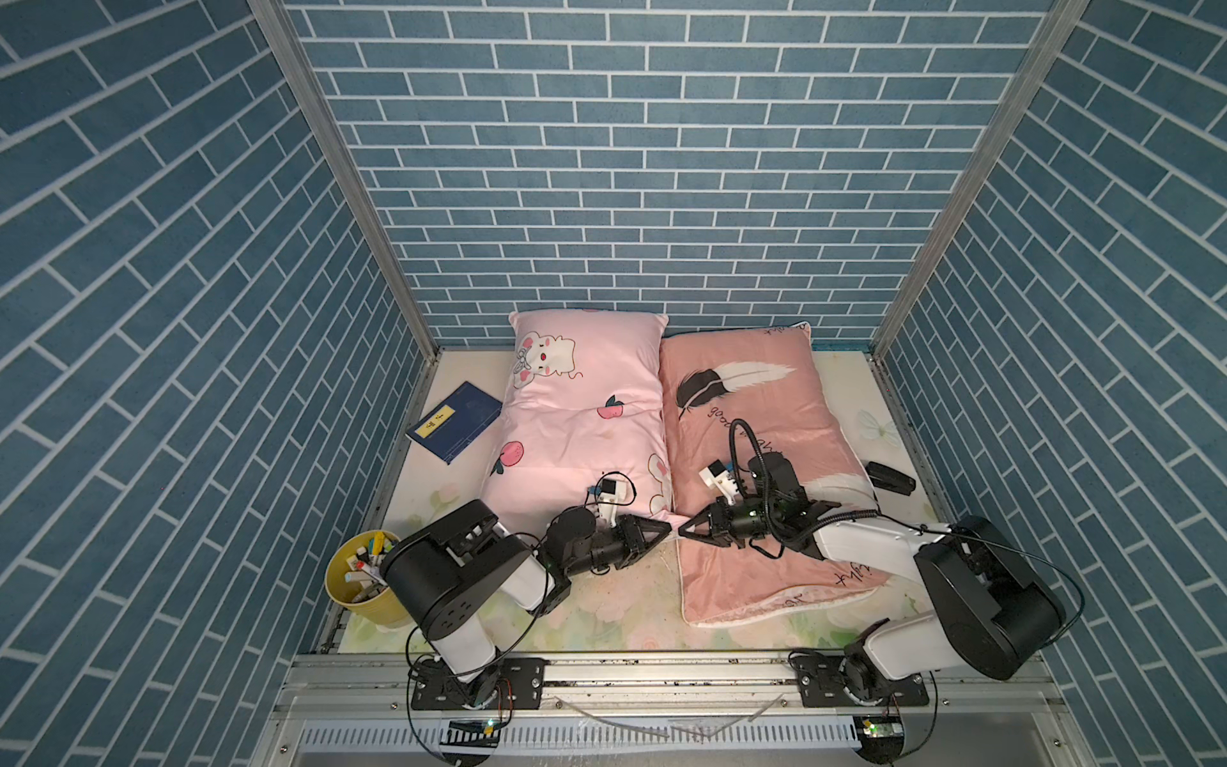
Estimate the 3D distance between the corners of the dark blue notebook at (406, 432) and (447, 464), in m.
0.134
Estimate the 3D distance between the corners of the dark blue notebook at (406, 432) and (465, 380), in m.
0.175
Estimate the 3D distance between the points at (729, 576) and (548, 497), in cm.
35.5
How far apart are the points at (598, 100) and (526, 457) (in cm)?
64.4
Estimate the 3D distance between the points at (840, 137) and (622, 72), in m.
0.413
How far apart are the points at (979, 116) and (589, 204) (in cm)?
73.0
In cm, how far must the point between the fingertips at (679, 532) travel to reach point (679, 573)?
9.1
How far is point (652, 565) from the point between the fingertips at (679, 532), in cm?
10.5
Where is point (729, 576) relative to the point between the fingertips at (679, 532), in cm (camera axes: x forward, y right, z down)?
1.7, 9.1, 8.6
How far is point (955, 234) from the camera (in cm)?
98.5
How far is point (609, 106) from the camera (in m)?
0.823
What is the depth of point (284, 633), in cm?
75.3
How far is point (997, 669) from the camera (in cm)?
43.9
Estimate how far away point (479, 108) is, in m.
0.825
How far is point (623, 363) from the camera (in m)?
1.042
